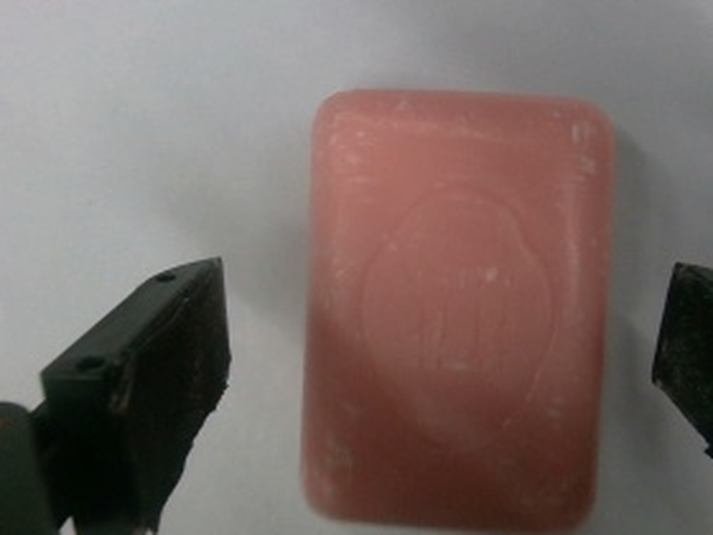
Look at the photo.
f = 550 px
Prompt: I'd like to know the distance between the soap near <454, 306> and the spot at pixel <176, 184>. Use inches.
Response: 2.8 inches

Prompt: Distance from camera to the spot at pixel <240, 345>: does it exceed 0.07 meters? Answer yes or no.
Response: Yes

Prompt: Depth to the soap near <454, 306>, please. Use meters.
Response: 0.090 meters

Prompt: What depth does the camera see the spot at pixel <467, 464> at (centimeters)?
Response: 9.2 centimeters

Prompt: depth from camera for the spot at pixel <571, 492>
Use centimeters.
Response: 9.1 centimeters

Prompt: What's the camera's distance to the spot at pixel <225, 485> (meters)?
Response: 0.129 meters

